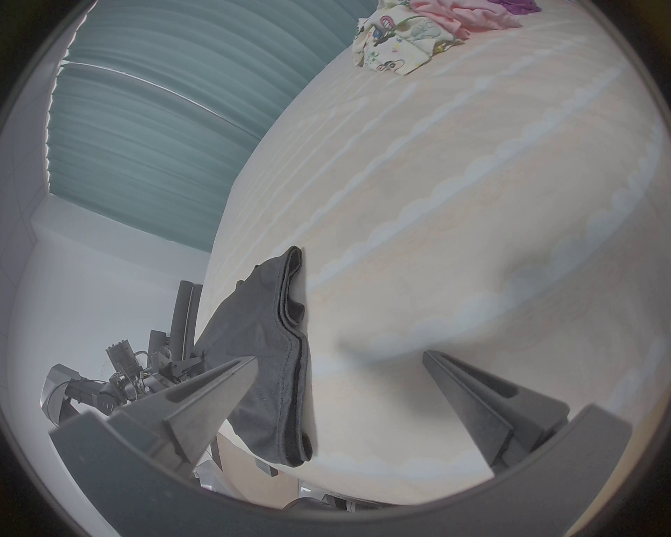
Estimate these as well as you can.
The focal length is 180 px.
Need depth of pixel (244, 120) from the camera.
43 inches
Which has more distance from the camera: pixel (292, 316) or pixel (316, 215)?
pixel (316, 215)
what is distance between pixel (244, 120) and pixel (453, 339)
69 inches
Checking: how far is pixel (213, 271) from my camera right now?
24 inches
